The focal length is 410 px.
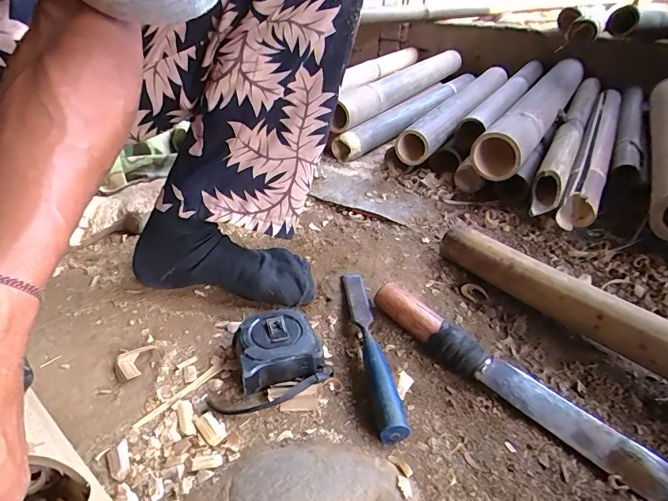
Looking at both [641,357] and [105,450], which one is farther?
[641,357]

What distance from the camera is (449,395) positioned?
408 mm

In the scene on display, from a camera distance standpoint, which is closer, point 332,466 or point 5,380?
point 5,380

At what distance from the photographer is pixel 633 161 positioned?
0.71m

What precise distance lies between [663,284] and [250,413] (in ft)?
1.80

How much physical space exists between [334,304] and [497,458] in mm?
232

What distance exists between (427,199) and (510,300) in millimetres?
261

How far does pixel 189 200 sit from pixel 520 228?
0.49 meters

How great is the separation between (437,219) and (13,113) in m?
0.55

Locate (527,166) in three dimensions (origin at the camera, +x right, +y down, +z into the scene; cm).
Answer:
(35.6, -15.5, 75.2)

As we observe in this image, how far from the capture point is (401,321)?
457 mm

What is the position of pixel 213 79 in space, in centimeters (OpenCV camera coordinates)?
(-12.1, -17.2, 41.2)

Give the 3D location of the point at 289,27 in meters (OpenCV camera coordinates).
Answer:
(-0.043, -0.215, 0.396)

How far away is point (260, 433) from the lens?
0.36 metres

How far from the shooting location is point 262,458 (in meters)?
0.34

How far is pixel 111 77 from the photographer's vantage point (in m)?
0.26

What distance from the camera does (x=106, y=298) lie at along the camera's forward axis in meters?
0.51

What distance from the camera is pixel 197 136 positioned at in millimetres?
444

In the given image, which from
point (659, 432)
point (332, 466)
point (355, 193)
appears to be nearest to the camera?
point (332, 466)

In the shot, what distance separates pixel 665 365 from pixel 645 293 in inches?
6.78

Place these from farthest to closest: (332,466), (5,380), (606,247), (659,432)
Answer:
(606,247)
(659,432)
(332,466)
(5,380)

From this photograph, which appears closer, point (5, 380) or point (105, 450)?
point (5, 380)

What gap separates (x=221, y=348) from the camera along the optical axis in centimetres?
44.8
